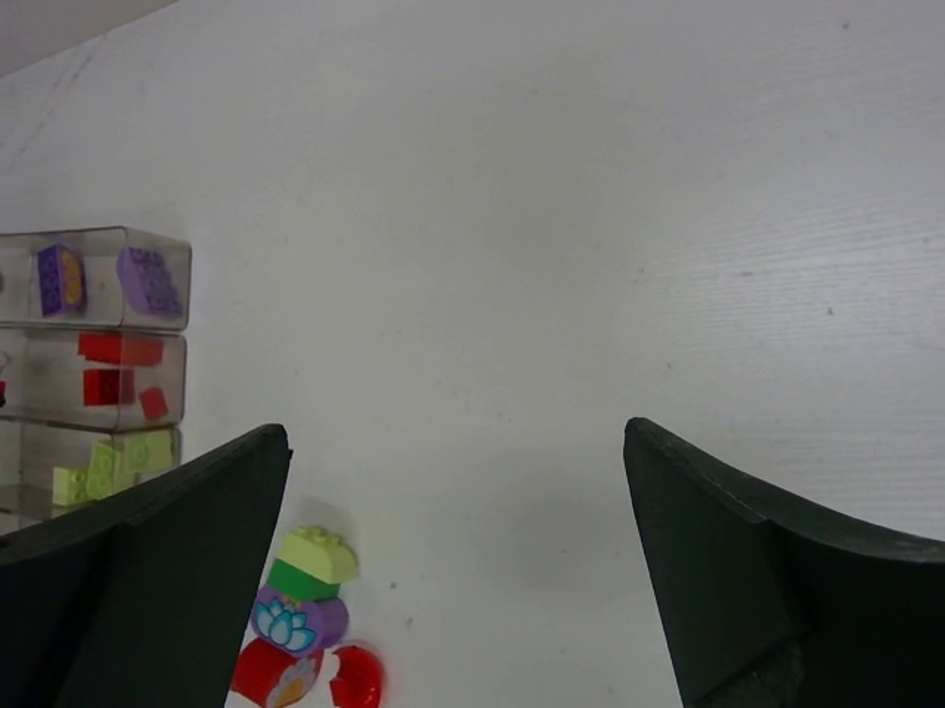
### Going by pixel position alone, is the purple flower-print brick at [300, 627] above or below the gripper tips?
below

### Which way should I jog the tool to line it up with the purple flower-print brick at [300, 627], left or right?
left

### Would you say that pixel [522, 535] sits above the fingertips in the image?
no

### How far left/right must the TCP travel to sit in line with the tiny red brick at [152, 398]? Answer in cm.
left 25.2 cm

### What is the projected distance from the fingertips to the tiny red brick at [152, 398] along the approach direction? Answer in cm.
19.3 cm

